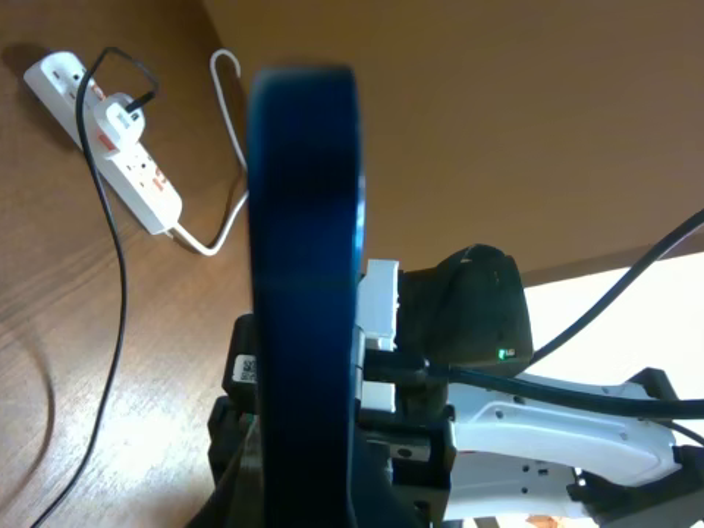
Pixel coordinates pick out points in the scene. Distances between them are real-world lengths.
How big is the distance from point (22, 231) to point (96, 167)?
120mm

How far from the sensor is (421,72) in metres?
0.804

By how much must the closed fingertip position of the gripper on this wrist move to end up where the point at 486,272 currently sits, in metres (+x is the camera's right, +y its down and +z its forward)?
(0.077, -0.030, 0.153)

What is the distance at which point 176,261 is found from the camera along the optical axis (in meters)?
0.563

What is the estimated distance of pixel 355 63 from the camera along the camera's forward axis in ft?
2.691

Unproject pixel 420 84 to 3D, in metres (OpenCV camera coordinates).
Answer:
(0.112, -0.302, 0.811)

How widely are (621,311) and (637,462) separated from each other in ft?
8.658

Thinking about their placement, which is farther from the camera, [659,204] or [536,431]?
[659,204]

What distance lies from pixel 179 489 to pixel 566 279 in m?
0.721

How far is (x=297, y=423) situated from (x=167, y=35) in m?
0.765

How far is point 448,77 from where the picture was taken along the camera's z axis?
31.42 inches

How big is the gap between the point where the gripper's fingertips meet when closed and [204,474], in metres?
0.485

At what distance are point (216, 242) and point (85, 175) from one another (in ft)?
0.709

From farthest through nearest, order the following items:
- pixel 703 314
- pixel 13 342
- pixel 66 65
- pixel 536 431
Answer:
pixel 703 314, pixel 66 65, pixel 13 342, pixel 536 431

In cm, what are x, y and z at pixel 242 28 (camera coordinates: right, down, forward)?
(-19.7, -42.2, 83.6)

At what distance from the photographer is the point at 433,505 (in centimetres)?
20.0

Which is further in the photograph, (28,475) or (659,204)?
(659,204)

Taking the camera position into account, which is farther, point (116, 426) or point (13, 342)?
point (116, 426)

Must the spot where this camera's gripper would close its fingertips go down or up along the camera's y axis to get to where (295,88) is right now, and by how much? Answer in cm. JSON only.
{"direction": "up", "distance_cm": 5.4}

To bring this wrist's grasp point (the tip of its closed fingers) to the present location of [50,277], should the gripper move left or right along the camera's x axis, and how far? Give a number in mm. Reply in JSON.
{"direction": "left", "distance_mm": 256}

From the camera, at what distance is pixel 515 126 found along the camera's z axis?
0.807m

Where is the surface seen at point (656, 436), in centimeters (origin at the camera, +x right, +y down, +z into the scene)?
(20.4, 11.7, 33.8)

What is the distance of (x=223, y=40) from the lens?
0.849 m

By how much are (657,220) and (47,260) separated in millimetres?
879

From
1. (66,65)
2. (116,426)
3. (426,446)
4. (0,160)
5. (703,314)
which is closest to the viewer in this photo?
(426,446)

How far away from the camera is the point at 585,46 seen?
2.454 ft

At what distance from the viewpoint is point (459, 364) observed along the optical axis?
24.7 centimetres
